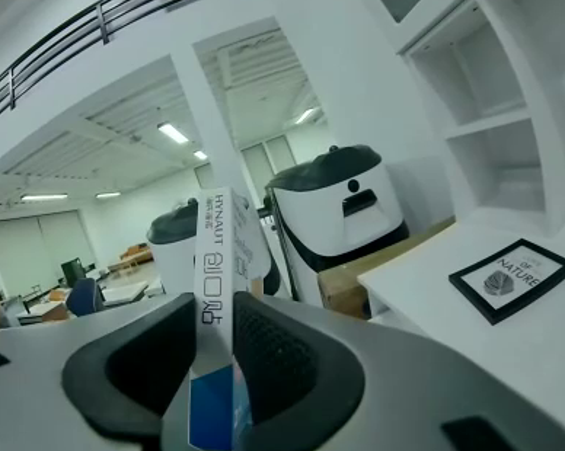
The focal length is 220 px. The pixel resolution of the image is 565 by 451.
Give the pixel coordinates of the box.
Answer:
(217, 325)

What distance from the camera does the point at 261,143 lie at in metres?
6.20

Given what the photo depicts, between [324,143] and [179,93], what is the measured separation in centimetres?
491.3

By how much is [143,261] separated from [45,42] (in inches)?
230.46

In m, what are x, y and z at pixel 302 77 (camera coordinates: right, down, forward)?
(0.473, -2.520, 3.382)

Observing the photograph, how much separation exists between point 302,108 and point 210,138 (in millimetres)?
4195

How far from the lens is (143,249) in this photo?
5.59 meters

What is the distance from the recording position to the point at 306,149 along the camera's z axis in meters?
6.43

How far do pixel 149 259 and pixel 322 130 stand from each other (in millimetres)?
6472

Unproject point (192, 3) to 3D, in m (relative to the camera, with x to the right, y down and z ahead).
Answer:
(-0.625, -1.874, 1.175)

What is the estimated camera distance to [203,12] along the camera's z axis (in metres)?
1.22

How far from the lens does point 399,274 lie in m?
0.52

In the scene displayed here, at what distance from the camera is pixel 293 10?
1.13m

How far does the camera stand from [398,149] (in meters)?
1.07

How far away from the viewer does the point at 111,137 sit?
2305mm

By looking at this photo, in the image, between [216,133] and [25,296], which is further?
[25,296]

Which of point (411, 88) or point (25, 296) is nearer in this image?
point (411, 88)

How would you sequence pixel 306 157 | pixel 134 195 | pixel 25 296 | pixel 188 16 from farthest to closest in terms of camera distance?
pixel 306 157
pixel 134 195
pixel 25 296
pixel 188 16
